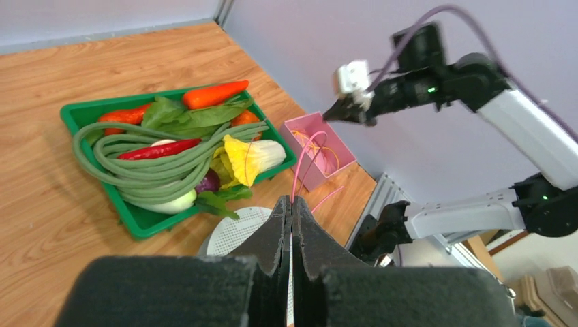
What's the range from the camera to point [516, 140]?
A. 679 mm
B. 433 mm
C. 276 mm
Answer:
B
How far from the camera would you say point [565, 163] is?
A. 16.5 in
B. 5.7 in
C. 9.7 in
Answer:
A
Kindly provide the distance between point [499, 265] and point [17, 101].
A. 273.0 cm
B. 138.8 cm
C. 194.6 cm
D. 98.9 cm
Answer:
A
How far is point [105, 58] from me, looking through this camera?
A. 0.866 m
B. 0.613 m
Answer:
B
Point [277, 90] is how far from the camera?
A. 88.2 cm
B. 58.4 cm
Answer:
A
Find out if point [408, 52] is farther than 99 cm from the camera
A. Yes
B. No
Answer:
B
